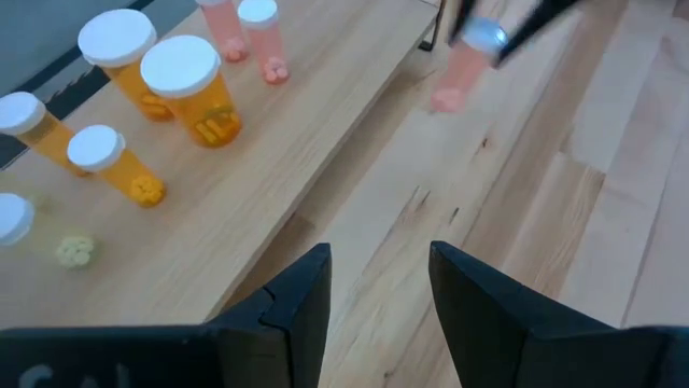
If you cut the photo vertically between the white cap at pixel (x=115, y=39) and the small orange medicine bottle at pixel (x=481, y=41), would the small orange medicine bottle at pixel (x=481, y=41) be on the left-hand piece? no
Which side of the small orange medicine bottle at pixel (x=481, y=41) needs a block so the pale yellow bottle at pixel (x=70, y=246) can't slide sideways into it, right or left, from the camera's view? left
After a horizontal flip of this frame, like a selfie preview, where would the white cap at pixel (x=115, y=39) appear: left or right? right
